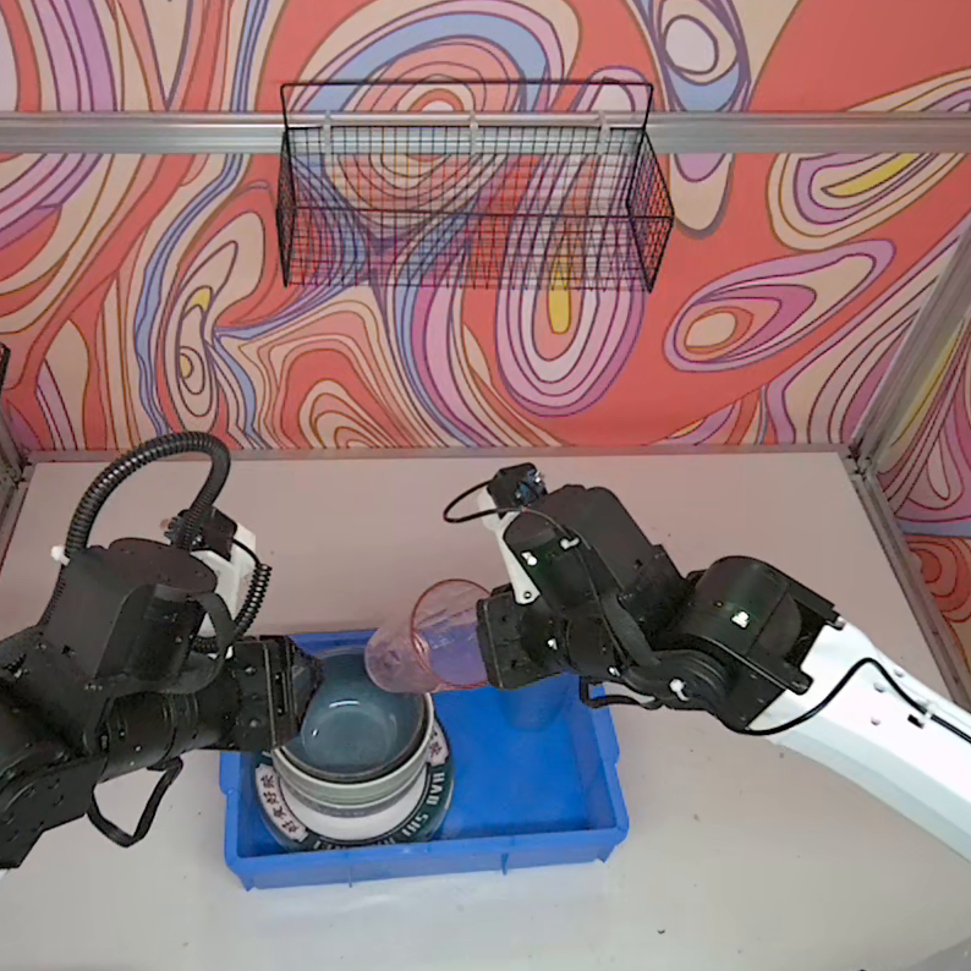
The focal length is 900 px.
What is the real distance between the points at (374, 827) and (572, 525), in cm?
47.8
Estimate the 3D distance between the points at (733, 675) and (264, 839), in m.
0.533
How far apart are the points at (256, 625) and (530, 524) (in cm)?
17.0
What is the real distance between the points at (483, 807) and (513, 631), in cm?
35.4
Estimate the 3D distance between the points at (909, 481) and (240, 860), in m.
0.997
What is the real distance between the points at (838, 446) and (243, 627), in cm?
108.8
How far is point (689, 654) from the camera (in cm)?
46.9
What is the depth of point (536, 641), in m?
0.600
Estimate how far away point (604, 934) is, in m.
0.849
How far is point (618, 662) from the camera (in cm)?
52.4
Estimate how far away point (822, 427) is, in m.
1.284
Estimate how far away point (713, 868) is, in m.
0.875
